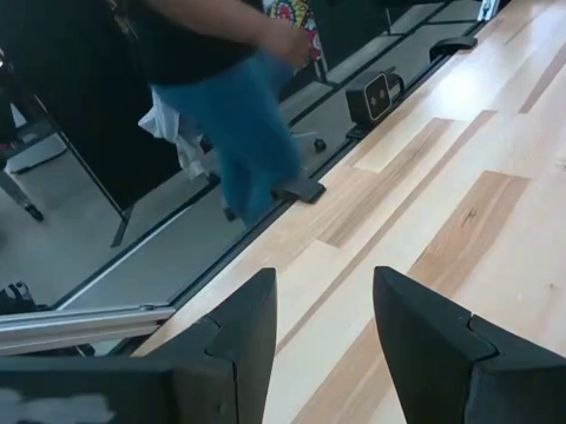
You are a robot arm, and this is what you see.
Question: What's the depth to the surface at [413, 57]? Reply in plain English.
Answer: Looks like 260.9 cm.

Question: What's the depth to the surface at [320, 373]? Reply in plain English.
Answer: Looks like 24.0 cm.

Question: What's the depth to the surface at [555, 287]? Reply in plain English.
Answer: Looks like 23.5 cm.

